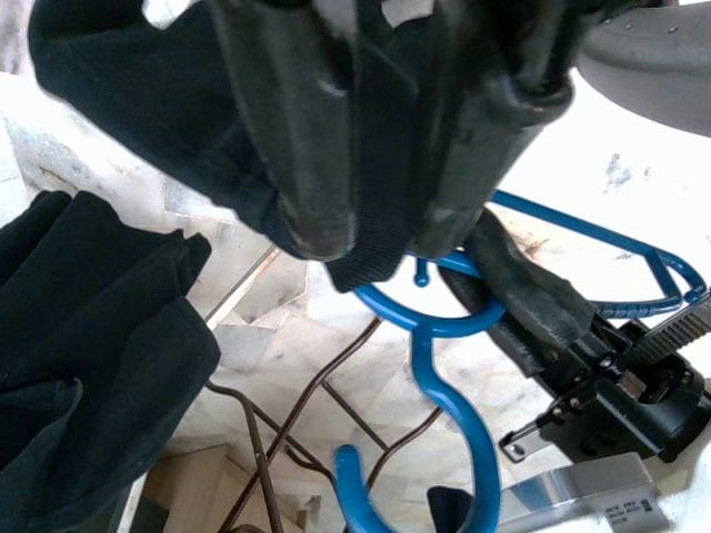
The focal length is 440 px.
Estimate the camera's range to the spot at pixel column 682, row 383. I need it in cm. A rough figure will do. About 19 cm.
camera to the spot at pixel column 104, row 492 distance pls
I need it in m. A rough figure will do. About 0.48 m.
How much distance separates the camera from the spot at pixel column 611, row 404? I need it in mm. About 185 mm.
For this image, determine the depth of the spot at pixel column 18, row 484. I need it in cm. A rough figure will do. About 43 cm.
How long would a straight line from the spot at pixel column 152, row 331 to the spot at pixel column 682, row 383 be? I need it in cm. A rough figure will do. About 62 cm.
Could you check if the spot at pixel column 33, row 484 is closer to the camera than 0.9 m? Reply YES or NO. YES.
